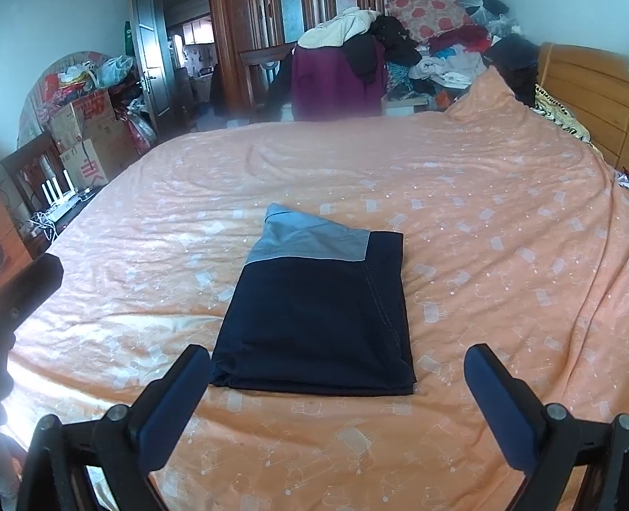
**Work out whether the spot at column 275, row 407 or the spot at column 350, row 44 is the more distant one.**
The spot at column 350, row 44

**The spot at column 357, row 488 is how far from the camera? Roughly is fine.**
0.24 m

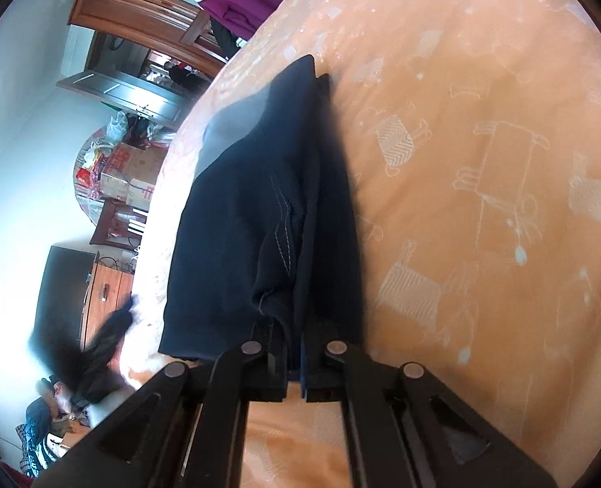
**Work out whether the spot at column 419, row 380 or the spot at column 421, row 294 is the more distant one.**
The spot at column 421, row 294

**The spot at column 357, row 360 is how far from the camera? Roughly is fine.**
0.07 m

